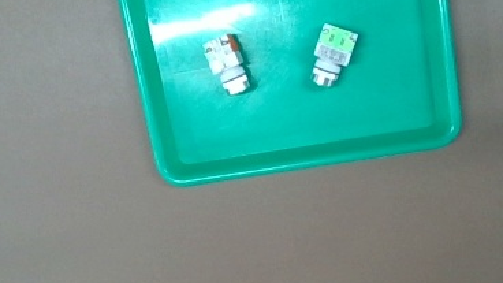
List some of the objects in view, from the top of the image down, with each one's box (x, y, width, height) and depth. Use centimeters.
small white connector: [312, 23, 46, 64], 54.8 cm
small white connector: [204, 34, 46, 62], 55.5 cm

